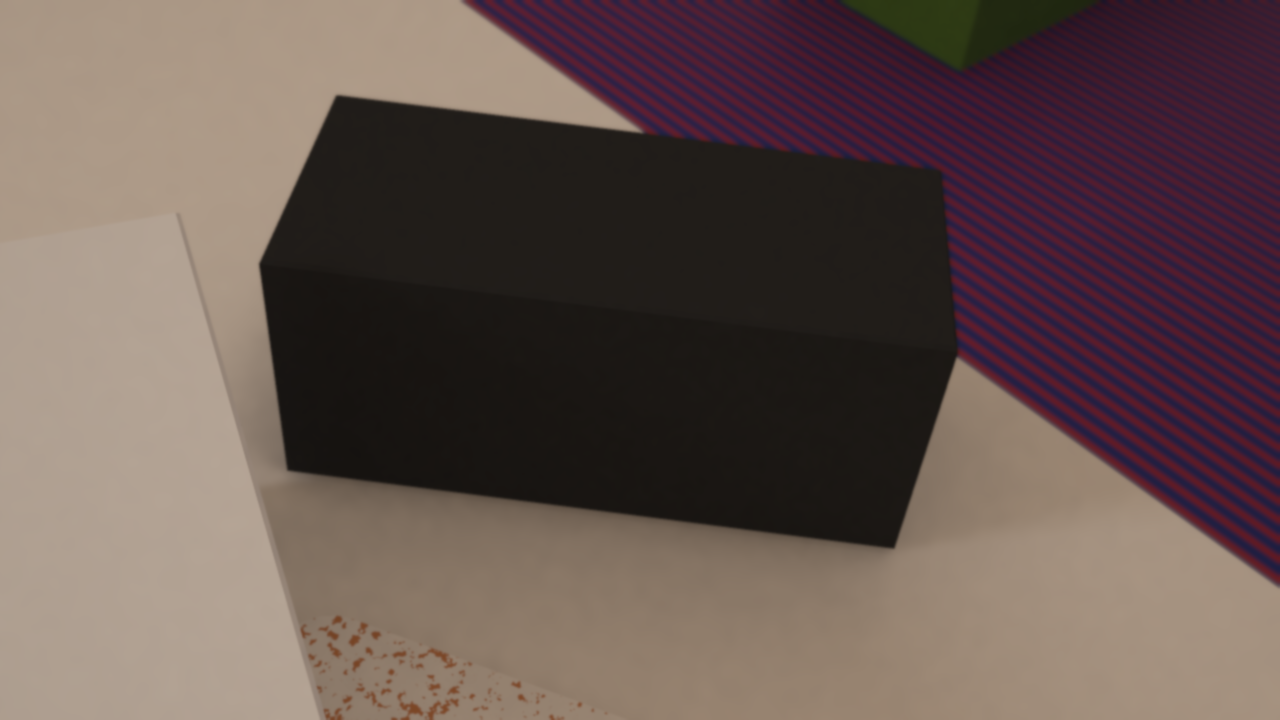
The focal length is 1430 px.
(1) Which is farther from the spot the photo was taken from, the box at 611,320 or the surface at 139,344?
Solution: box at 611,320
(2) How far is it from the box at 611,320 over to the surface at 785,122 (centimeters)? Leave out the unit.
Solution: 134.3
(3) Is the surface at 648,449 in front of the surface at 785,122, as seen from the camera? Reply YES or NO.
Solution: YES.
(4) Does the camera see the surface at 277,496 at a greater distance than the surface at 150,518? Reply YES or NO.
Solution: YES.
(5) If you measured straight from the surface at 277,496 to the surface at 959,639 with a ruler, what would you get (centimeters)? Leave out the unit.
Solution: 14.8
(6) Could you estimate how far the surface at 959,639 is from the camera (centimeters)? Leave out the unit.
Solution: 29.7
